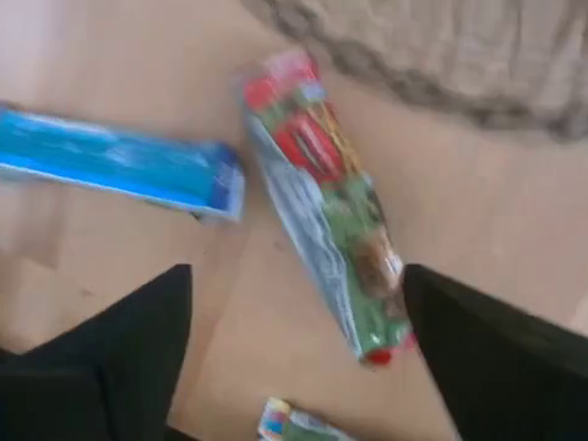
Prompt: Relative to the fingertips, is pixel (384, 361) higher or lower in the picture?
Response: In the picture, pixel (384, 361) appears lower than the fingertips.

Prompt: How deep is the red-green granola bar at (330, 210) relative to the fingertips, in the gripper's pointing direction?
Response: Roughly 4.9 centimeters ahead of the tips.

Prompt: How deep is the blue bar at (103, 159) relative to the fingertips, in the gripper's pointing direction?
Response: Roughly 6.7 centimeters ahead of the tips.

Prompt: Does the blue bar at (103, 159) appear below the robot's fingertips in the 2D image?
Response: No.

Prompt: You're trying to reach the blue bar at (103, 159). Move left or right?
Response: left

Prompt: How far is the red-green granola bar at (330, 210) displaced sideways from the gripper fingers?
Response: Looks like 1.6 centimeters right.

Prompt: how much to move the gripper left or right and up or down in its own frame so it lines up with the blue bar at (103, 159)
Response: It's 7.7 centimeters left and 2.0 centimeters up in the gripper's frame.

